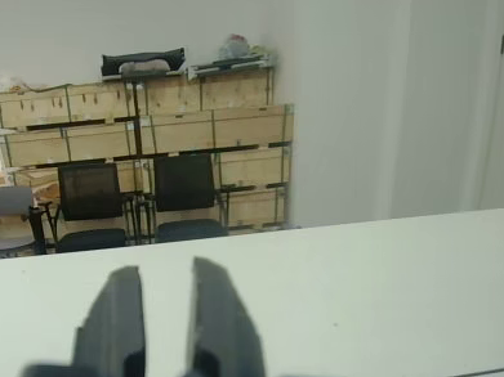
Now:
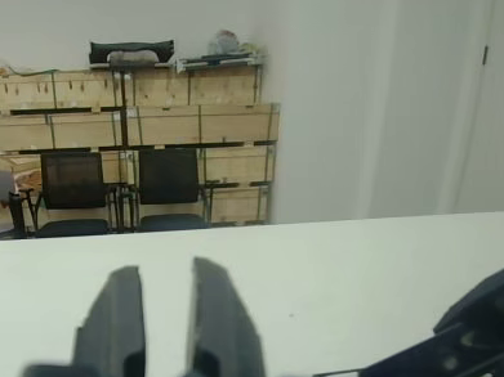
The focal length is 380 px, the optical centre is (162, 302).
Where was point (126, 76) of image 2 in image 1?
[139, 86]
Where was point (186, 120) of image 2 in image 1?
[199, 126]
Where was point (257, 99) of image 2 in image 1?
[269, 101]
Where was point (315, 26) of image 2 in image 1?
[326, 25]
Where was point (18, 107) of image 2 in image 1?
[34, 122]
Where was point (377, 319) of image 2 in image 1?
[425, 326]
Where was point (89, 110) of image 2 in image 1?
[103, 121]
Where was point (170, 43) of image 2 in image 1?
[181, 50]
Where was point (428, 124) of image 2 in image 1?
[448, 117]
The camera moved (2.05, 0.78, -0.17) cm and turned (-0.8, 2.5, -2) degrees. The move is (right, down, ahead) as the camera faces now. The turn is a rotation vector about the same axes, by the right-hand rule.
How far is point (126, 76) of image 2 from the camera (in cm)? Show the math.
Match in image 1: (139, 86)
Lens distortion: small
Without the rotation = (139, 86) rotated by (0.8, -2.5, 2) degrees = (130, 77)
Disparity in x = 130 - 126 = 4 px, too small to triangulate
Depth: about 262.9 cm
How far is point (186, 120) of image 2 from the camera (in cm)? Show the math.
Match in image 1: (199, 126)
Lens distortion: small
Without the rotation = (199, 126) rotated by (0.8, -2.5, 2) degrees = (189, 121)
Disparity in x = 189 - 186 = 3 px, too small to triangulate
Depth: about 272.8 cm
